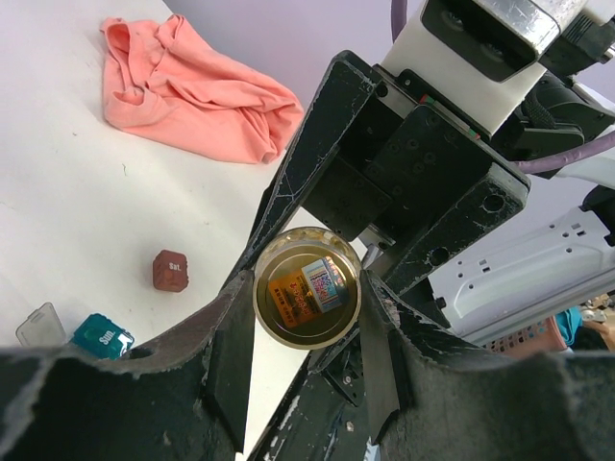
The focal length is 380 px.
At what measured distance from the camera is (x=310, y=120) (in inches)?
5.93

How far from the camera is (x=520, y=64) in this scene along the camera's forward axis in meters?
0.132

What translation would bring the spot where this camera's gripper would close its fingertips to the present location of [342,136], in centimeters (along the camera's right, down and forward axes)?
(1.5, -5.8, 0.7)

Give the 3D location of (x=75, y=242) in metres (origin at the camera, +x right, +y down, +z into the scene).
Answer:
(-0.214, 0.011, 0.333)

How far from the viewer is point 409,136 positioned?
0.153 meters

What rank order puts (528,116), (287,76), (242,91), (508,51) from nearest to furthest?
(508,51) < (528,116) < (242,91) < (287,76)

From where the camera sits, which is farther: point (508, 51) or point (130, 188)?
point (130, 188)

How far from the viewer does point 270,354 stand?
2.82 inches

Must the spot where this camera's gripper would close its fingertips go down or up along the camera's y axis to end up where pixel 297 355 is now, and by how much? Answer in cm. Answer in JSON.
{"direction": "down", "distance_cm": 13.2}

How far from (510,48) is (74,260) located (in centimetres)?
35.0

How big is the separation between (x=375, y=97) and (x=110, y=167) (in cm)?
35.5

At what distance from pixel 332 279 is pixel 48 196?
1.072ft

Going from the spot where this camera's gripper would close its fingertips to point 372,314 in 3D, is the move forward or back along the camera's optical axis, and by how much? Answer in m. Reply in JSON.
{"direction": "back", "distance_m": 0.046}

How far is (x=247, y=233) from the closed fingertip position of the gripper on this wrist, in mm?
374

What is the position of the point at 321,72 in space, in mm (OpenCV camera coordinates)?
(15, -302, 718)

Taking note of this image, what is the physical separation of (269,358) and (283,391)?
0.018 m

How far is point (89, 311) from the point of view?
310mm

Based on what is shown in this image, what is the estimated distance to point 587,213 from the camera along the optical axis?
404 mm

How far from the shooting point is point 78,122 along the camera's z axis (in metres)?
0.410

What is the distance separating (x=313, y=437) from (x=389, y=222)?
32.0 cm

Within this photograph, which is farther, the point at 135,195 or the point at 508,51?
the point at 135,195

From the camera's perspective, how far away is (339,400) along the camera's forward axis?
61 millimetres

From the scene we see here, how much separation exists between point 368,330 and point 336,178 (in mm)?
96

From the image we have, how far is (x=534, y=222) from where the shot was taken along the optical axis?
696mm

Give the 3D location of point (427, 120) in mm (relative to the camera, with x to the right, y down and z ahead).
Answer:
(45, -43, 148)

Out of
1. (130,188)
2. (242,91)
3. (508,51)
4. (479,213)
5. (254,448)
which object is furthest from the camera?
(242,91)
